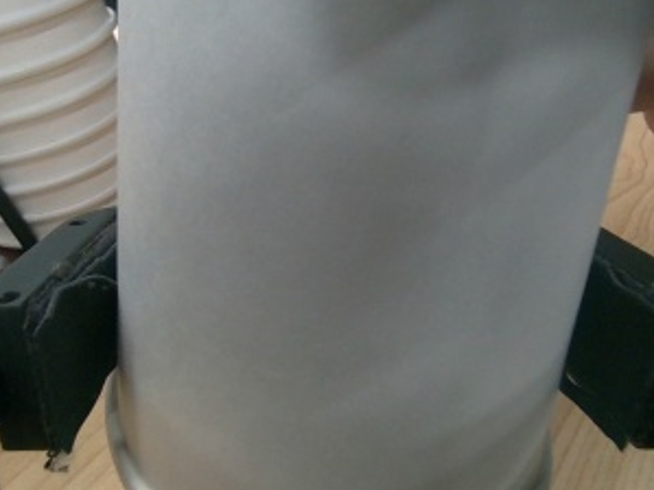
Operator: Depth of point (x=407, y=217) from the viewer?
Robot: 5cm.
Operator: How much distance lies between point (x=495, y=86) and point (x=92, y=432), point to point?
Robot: 15cm.
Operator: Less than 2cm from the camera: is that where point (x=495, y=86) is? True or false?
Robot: False.
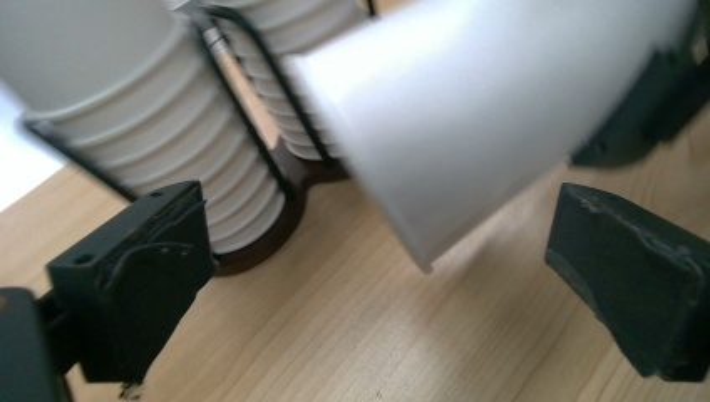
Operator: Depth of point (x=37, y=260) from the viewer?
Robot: 32cm.
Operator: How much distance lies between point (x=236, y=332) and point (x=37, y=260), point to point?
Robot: 24cm.
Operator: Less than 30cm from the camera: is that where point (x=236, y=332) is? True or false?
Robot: True.
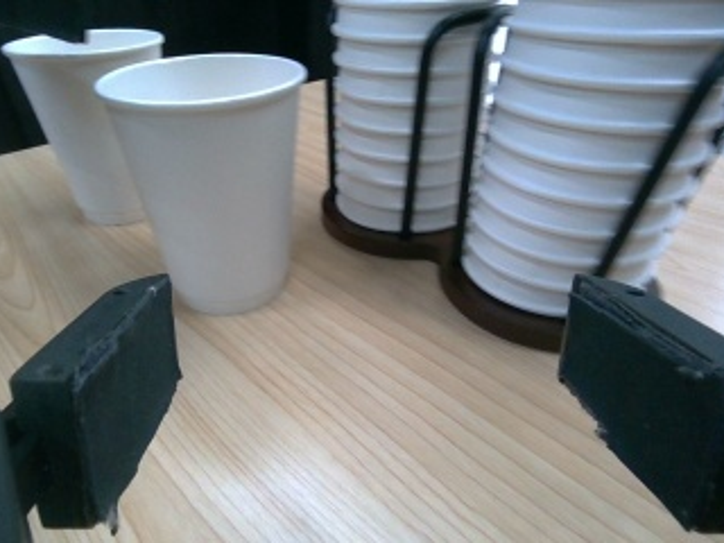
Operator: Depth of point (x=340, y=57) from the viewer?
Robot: 26cm.
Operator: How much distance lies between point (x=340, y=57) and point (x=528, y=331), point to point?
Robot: 17cm.
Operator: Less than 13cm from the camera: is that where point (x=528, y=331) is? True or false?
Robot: False.
